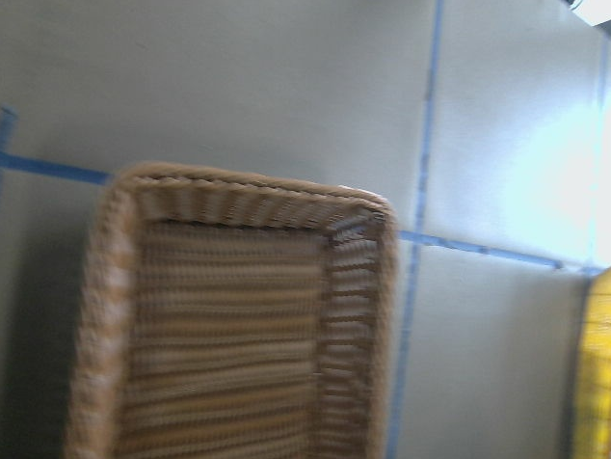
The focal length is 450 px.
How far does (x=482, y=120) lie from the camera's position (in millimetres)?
602

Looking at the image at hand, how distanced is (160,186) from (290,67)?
0.21 metres

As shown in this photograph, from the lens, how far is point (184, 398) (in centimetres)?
35.5

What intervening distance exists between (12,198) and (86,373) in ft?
0.43

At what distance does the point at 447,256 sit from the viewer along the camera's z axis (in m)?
0.56

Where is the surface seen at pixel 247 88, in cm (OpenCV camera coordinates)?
(-5.2, -12.7, 40.5)

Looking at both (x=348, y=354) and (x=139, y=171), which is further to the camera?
(x=348, y=354)

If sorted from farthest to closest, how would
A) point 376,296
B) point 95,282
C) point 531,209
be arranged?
1. point 531,209
2. point 376,296
3. point 95,282

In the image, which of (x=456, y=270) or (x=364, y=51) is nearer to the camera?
(x=364, y=51)

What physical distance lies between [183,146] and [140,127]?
3.6cm

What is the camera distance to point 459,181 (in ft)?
1.88

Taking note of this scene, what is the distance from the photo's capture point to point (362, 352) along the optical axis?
1.264 ft

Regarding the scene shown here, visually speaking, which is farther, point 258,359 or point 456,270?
point 456,270

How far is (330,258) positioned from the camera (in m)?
0.43

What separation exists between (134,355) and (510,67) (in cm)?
61.6

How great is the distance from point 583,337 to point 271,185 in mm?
630

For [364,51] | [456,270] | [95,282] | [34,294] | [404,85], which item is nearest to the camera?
[95,282]

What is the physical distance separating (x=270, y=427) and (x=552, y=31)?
720 mm

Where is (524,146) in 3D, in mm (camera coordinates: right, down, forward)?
(322, -123, 659)

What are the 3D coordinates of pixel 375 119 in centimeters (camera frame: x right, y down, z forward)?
(7.7, -12.1, 49.2)

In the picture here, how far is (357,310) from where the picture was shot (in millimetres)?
399

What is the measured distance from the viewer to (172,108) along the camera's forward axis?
365 mm

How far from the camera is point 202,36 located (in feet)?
1.25
